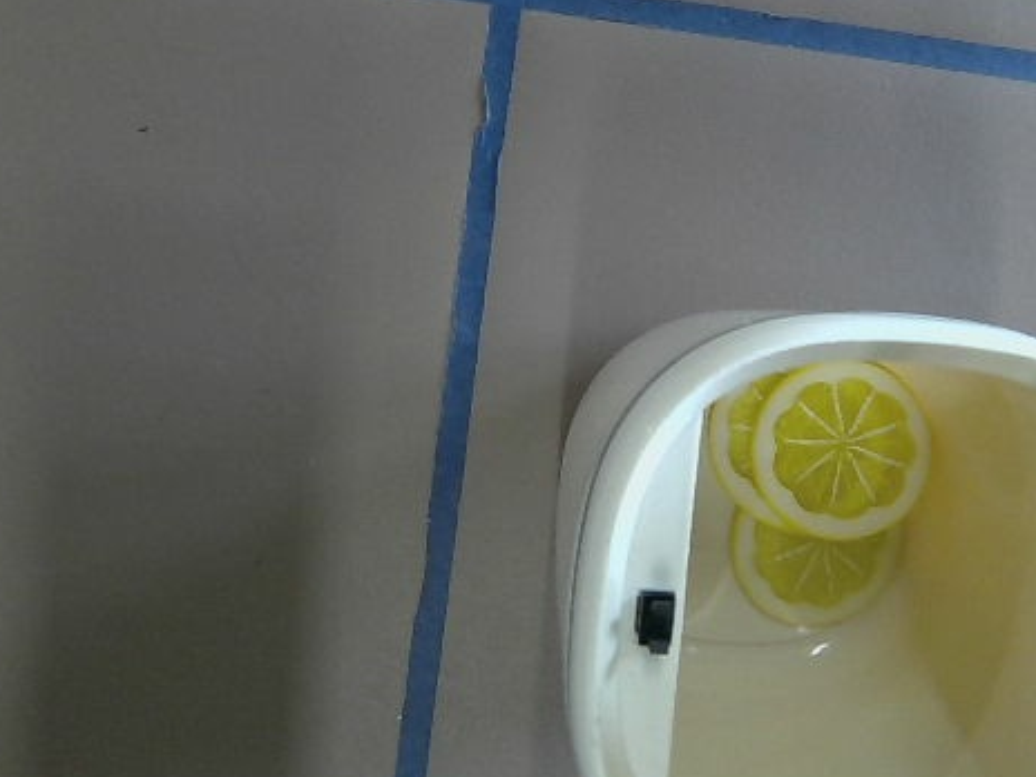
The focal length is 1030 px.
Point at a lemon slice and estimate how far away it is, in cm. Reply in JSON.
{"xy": [838, 434], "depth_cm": 33.3}
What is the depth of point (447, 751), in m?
0.34
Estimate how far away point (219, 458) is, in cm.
33.6
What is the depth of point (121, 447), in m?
0.33
